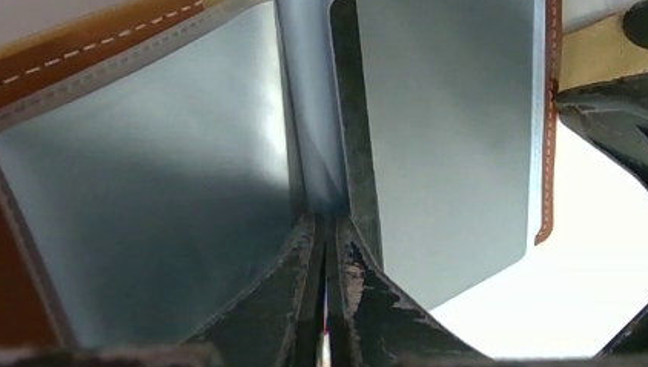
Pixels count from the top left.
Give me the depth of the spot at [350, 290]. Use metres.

0.098 m

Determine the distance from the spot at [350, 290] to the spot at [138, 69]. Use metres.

0.052 m

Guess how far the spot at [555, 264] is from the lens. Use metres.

0.216 m

